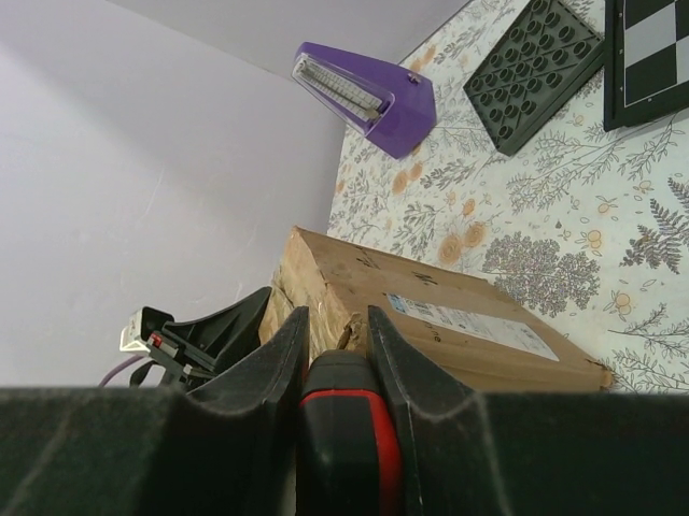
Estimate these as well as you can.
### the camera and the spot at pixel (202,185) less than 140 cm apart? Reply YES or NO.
YES

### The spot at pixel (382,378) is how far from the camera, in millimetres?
Approx. 89 mm

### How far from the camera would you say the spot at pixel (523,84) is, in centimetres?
Approx. 43.7 cm

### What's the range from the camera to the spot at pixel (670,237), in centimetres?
Approx. 29.8 cm

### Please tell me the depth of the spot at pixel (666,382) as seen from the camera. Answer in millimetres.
Approx. 279 mm

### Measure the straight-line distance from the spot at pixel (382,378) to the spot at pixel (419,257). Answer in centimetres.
Approx. 48.0 cm

